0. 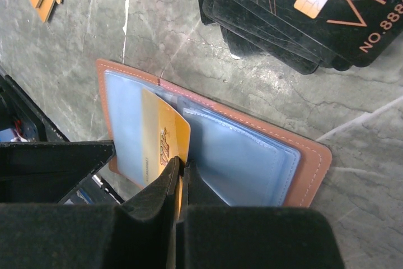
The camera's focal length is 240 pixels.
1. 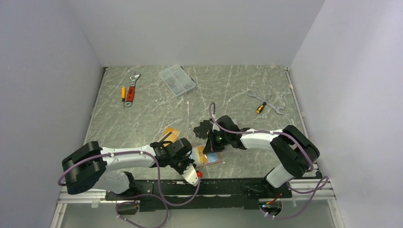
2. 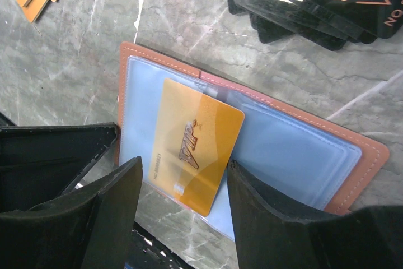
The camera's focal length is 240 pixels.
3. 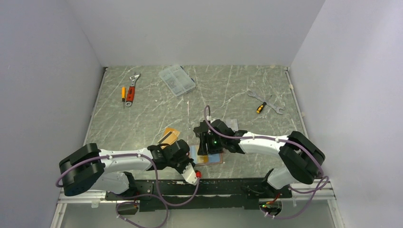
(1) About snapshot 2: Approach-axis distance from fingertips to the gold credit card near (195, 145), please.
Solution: 1.1 centimetres
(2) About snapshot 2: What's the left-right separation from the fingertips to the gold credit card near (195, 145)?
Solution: right: 0.7 centimetres
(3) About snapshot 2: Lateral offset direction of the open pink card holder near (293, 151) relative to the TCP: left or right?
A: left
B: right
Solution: B: right
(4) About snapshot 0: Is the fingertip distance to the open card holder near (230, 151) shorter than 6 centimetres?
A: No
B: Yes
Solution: B: Yes
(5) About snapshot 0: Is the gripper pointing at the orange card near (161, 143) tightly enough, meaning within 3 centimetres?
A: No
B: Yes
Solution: B: Yes
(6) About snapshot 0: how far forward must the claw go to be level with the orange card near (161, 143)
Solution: 1.8 centimetres
